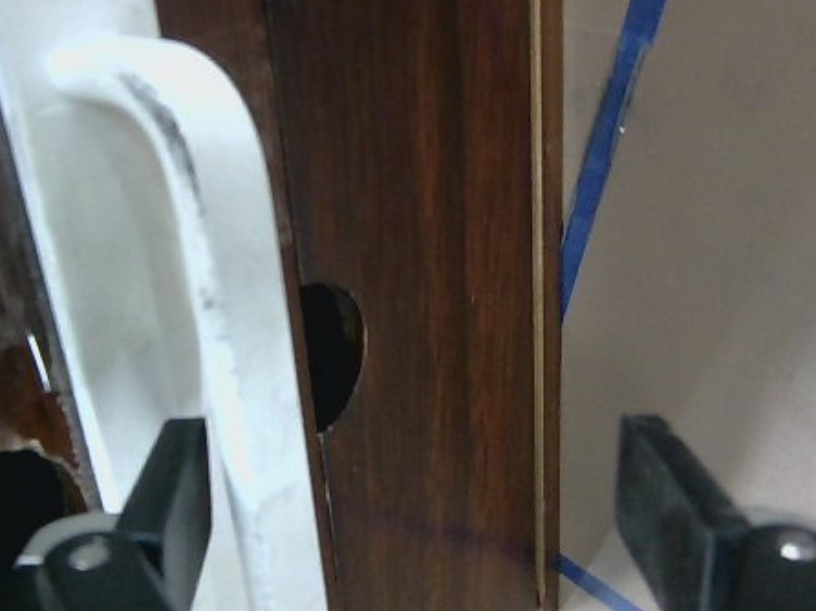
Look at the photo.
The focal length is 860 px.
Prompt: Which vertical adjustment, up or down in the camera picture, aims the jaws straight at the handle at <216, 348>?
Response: Up

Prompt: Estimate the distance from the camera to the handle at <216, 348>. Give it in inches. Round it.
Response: 5 inches

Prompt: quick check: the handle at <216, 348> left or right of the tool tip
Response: Left

